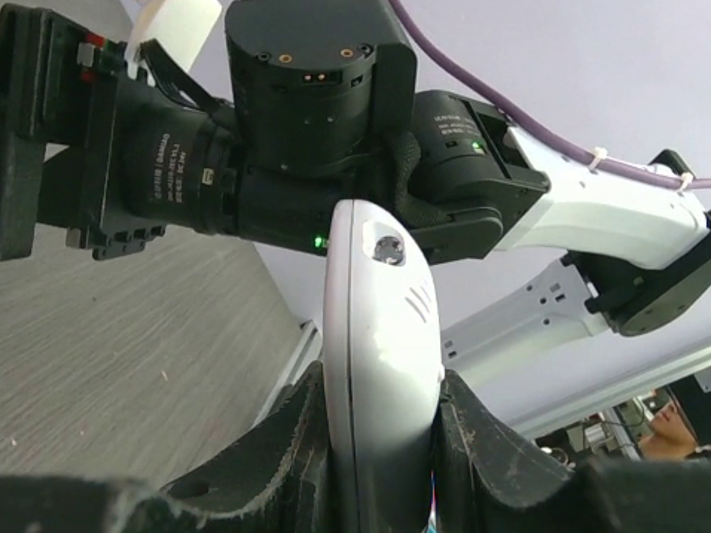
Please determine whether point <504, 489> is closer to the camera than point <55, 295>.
Yes.
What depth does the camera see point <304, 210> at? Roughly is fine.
27 cm.
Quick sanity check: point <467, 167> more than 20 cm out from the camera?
Yes.
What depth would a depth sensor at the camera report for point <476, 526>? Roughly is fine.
6 cm.
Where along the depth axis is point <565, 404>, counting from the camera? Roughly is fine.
88 cm.
